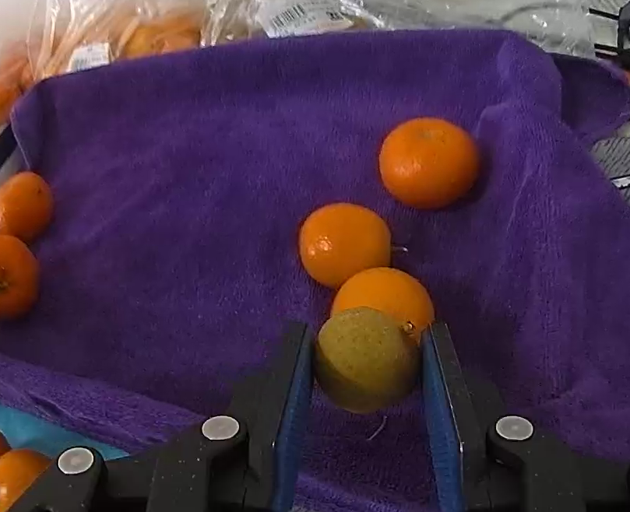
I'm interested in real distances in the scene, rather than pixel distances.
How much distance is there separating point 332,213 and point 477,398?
95 mm

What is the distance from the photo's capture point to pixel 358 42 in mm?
233

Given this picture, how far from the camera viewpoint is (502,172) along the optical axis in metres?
0.176

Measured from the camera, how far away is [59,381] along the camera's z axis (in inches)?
5.65

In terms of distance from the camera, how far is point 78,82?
289 mm

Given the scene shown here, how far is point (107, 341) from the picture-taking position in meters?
0.190

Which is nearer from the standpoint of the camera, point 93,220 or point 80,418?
point 80,418

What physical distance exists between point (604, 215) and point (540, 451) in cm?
11.2

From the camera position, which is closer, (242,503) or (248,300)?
(242,503)

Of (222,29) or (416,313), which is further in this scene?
(222,29)

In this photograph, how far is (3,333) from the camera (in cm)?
20.4

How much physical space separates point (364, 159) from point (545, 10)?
0.171 m

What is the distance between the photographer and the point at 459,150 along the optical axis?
0.175 m

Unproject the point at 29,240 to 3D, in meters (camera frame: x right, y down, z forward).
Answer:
(-0.161, -0.006, 0.235)

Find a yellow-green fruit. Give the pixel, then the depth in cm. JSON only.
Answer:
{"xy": [366, 359], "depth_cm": 10.5}

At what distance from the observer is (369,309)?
0.379 feet

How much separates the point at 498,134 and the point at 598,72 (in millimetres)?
81

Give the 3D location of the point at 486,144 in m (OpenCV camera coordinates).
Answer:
(0.072, -0.047, 0.189)
